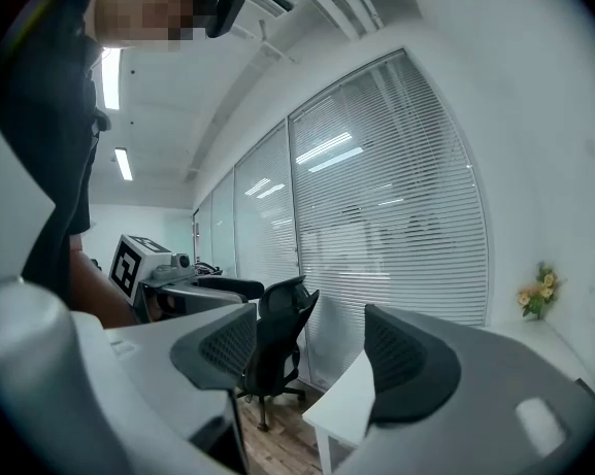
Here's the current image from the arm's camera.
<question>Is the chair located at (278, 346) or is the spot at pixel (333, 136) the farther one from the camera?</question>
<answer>The spot at pixel (333, 136).</answer>
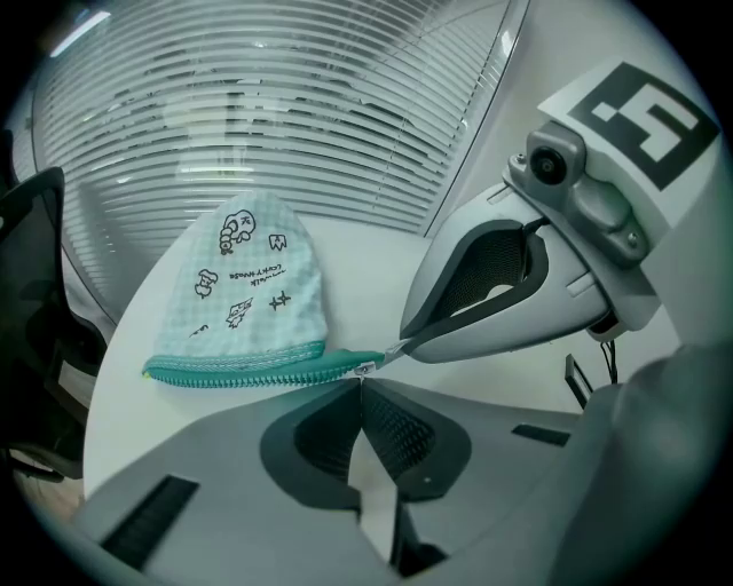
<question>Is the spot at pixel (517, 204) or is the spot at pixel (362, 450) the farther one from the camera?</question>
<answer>The spot at pixel (362, 450).</answer>
